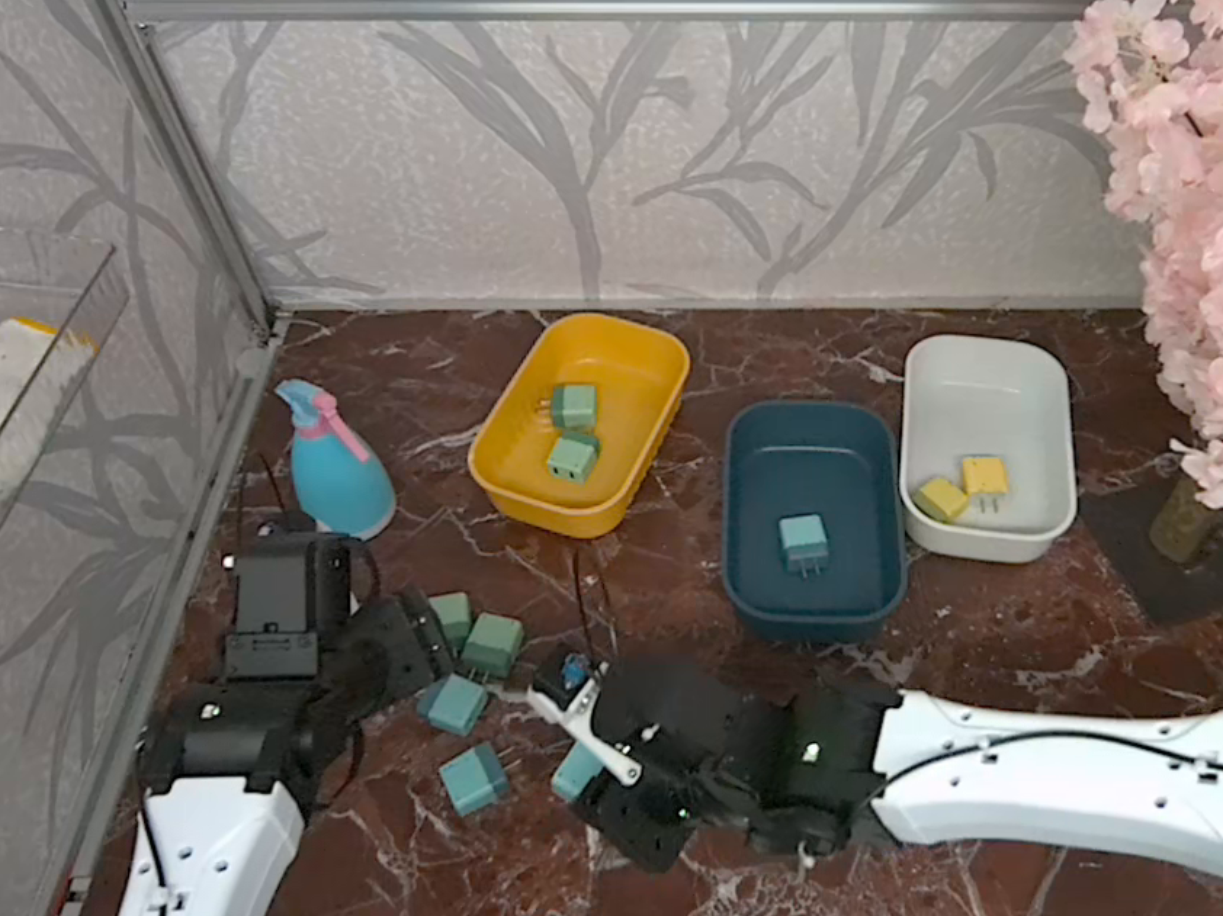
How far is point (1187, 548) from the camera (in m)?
0.99
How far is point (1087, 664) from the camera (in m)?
0.95
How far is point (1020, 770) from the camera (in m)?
0.50
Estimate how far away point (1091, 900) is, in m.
0.83
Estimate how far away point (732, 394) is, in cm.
116.1
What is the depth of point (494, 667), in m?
0.93
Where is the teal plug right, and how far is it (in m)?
(803, 542), 0.999 m
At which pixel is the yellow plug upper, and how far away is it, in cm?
(986, 479), 105.1 cm
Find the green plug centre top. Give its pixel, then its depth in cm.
(571, 458), 106.4 cm
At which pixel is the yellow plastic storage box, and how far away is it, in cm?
(565, 446), 108.0 cm
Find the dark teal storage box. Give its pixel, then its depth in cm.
(814, 508), 102.0 cm
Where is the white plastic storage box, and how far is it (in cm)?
(962, 399), 109.5 cm
